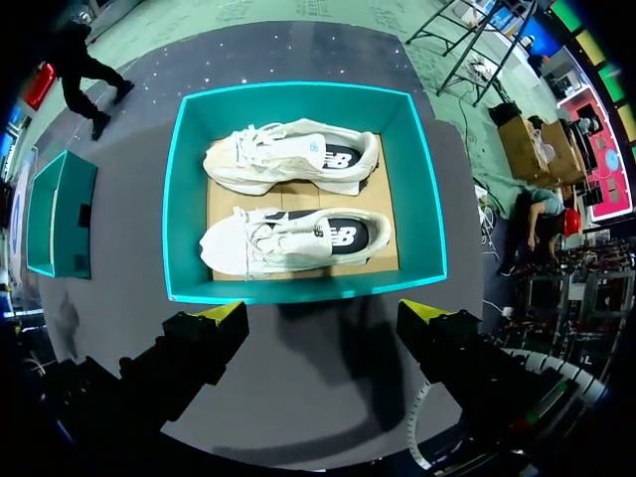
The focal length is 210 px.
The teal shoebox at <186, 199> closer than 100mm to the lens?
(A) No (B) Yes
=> A
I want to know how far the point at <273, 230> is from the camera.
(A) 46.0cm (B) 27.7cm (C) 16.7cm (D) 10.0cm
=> B
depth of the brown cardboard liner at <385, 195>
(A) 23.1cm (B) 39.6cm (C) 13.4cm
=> B
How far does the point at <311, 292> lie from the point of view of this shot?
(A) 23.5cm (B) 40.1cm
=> A
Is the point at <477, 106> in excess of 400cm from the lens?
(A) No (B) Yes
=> A
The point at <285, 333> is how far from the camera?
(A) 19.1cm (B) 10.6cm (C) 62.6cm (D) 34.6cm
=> D
